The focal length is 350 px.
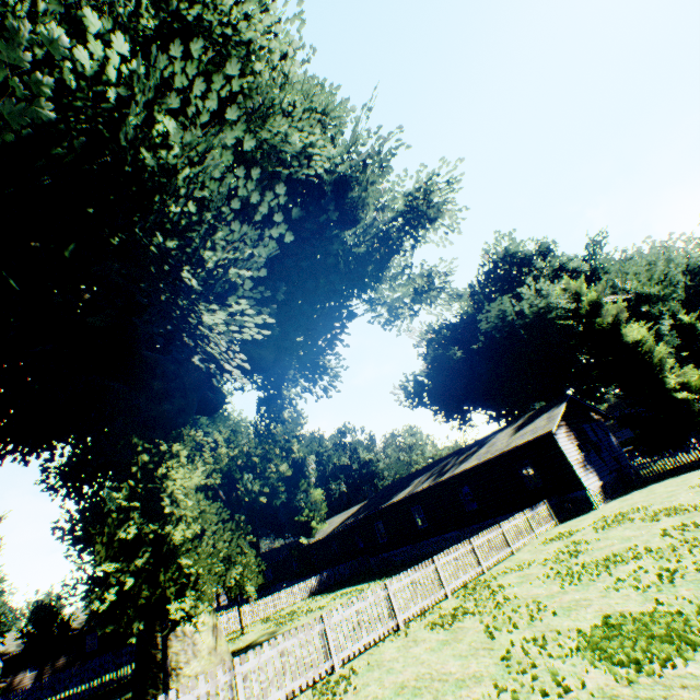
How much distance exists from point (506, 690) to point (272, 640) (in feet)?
19.2

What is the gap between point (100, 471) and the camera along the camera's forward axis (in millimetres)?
22453

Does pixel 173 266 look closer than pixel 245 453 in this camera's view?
Yes

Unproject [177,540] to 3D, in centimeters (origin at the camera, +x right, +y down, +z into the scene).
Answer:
(-498, 551, 1011)

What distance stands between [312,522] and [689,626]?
46049mm

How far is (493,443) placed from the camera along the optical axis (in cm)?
2516

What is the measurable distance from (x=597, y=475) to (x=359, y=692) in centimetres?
2050

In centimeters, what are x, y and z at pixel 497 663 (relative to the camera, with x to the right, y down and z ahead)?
(265, 564, 630)

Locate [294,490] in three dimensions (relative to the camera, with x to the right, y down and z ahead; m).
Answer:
(-7.34, 18.69, 46.53)

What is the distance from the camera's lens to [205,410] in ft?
70.6

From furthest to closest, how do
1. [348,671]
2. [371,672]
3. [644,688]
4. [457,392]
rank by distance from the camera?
[457,392], [348,671], [371,672], [644,688]

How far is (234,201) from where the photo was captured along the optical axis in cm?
1219

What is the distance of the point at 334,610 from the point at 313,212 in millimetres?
18582

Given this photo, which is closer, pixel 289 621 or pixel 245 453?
pixel 289 621

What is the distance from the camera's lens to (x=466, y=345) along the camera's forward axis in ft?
124

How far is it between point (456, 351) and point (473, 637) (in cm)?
2970

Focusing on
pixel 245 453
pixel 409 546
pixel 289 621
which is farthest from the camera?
pixel 245 453

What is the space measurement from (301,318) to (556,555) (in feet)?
54.1

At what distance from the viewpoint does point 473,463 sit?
78.1 ft

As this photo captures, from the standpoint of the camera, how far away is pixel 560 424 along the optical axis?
22.5 meters

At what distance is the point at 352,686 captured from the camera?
780 cm

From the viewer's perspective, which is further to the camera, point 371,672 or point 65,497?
point 65,497

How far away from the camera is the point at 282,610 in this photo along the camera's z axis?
2786 centimetres
